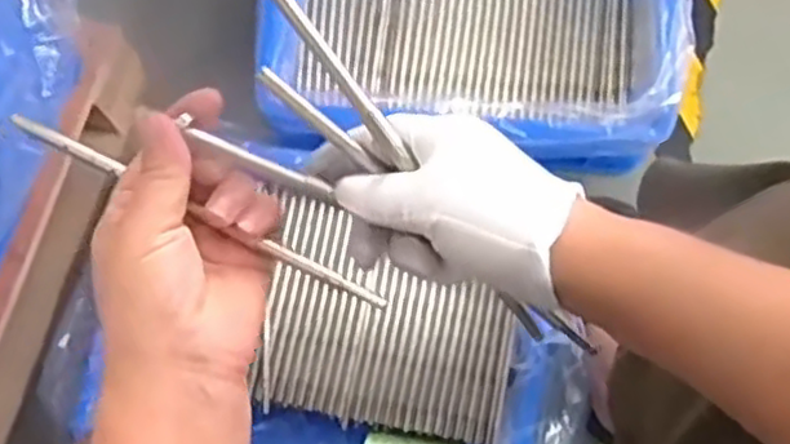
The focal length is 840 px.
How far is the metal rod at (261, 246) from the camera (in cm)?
40.8
